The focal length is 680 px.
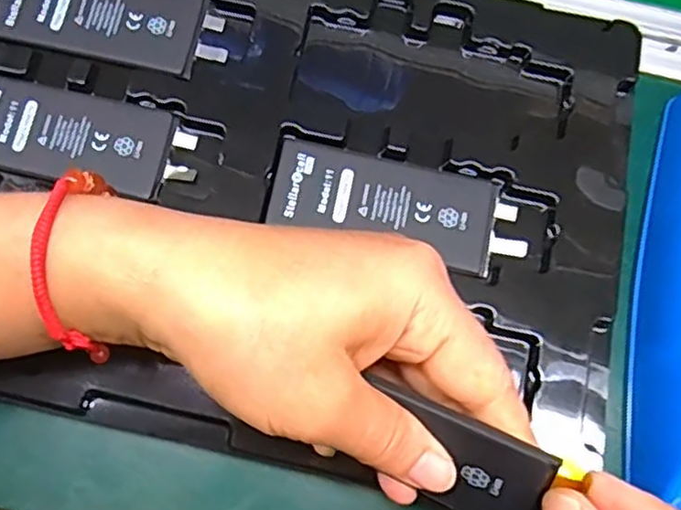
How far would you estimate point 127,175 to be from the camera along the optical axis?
29.2cm

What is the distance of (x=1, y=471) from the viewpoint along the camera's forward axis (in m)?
0.299

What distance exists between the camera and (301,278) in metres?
0.186

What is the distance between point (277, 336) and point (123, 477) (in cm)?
17.4

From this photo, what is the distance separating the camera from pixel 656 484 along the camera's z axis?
313mm

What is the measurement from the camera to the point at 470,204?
0.308 metres

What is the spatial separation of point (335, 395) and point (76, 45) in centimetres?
21.7

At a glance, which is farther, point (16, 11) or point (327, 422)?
point (16, 11)

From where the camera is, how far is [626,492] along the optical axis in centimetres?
20.5

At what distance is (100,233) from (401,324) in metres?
0.090

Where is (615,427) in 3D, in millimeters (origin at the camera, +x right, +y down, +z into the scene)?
(128, 81, 342)

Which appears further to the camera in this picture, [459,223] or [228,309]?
[459,223]

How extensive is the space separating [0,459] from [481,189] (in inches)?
9.95

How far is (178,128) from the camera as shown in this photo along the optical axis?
0.985 ft

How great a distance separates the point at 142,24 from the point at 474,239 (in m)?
0.183

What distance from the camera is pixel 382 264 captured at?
19.3cm

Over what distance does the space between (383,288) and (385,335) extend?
0.050 ft

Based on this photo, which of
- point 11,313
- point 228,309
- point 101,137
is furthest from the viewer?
point 101,137

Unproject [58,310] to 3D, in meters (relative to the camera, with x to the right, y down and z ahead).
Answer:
(-0.085, 0.017, 0.196)

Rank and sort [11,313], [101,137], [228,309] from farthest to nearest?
[101,137] → [11,313] → [228,309]

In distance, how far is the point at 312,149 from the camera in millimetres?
303

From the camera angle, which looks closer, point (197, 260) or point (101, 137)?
point (197, 260)

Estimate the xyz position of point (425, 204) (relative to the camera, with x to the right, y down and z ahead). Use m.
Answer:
(0.037, -0.023, 0.304)
